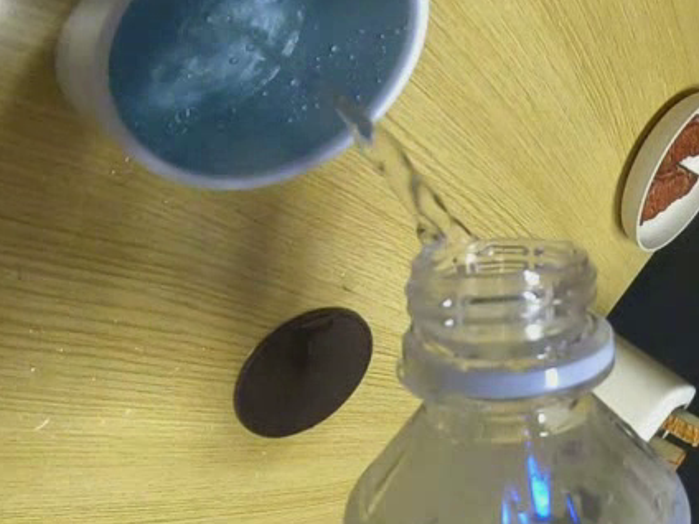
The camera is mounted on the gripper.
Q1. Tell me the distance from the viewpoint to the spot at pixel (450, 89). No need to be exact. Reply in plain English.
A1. The range from the camera to the spot at pixel (450, 89) is 28cm.

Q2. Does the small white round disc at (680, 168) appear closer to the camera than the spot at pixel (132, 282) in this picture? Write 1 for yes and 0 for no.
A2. 0

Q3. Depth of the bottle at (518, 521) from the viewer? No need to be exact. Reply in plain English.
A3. The z-distance from the camera to the bottle at (518, 521) is 7cm.

